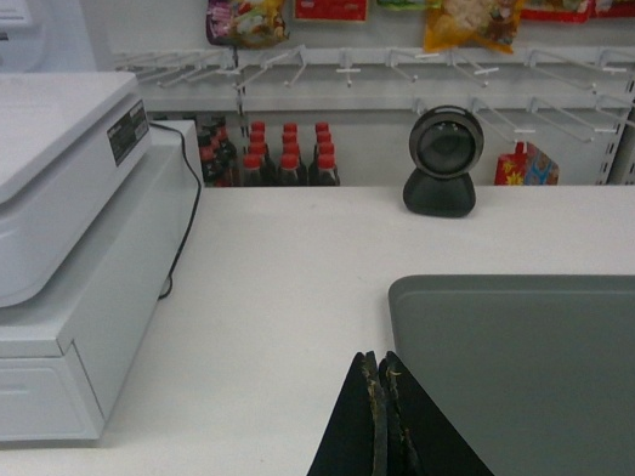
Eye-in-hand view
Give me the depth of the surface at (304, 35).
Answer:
1044 millimetres
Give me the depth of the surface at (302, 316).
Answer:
479 millimetres
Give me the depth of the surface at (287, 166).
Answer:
904 millimetres
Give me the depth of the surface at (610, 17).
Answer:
998 millimetres
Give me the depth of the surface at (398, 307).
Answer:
478 millimetres
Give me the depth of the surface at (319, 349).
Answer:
439 millimetres
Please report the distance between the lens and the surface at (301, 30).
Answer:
1039 millimetres
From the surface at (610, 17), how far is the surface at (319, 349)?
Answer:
981 millimetres
